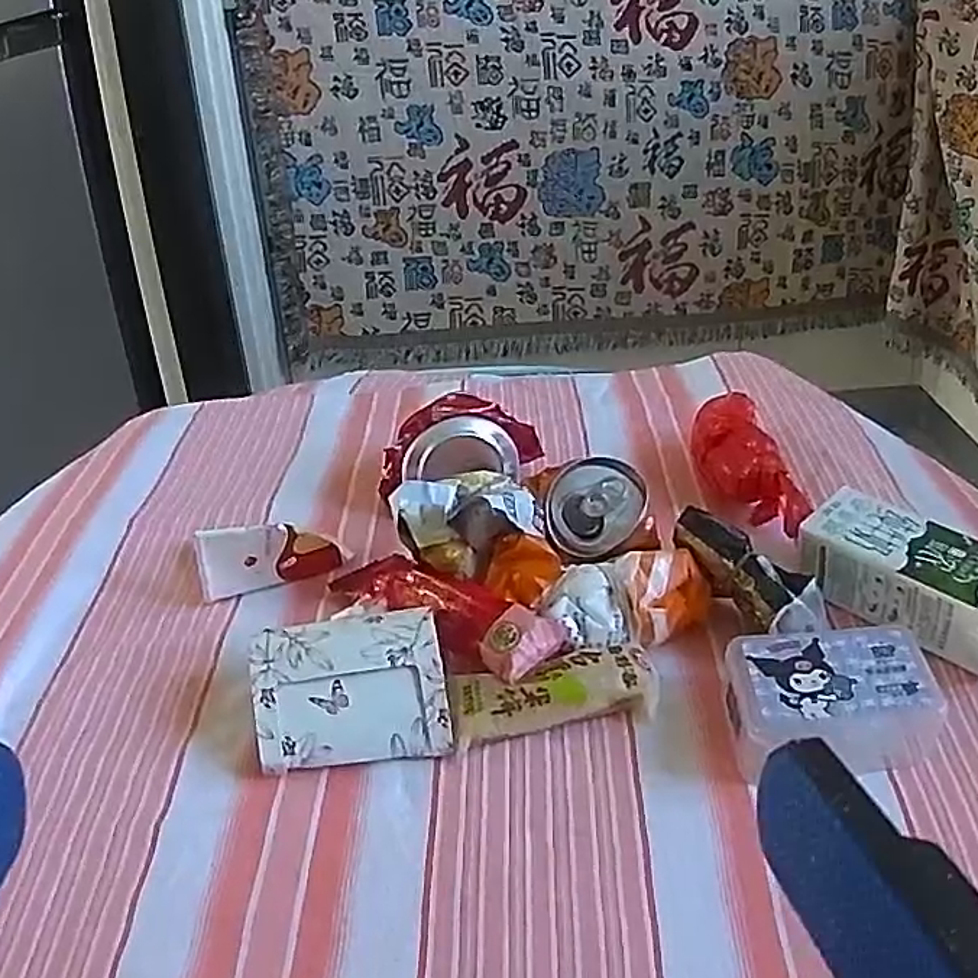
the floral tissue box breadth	0.080 meters
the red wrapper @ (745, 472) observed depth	0.452 meters
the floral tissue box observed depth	0.363 meters
